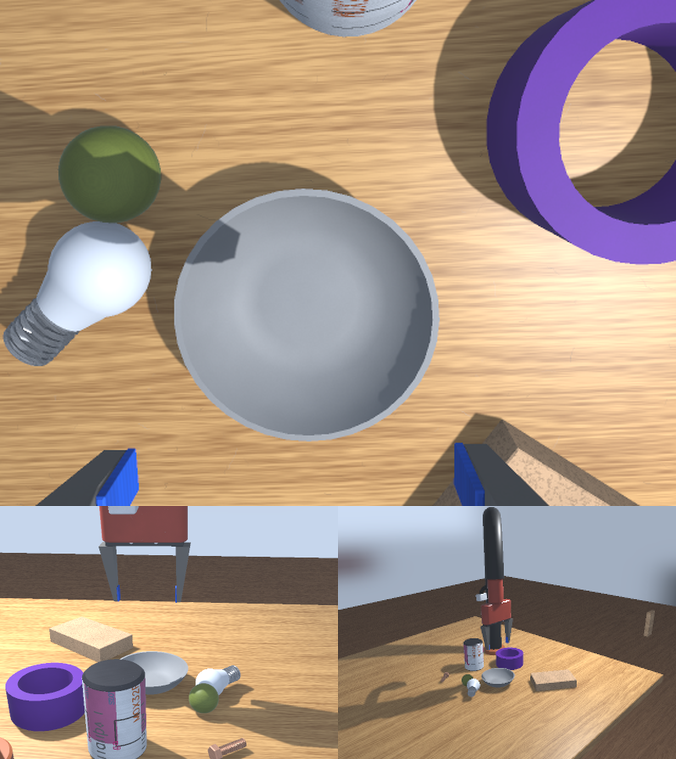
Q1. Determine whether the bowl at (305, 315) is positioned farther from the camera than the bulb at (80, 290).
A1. Yes.

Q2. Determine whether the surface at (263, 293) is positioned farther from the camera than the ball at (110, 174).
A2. Yes.

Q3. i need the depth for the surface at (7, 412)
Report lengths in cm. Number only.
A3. 30.8

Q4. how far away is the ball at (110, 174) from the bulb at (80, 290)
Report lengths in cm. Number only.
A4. 5.1

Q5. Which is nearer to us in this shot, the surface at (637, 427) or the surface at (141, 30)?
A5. surface at (141, 30)

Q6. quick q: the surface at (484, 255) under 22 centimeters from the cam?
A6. No.

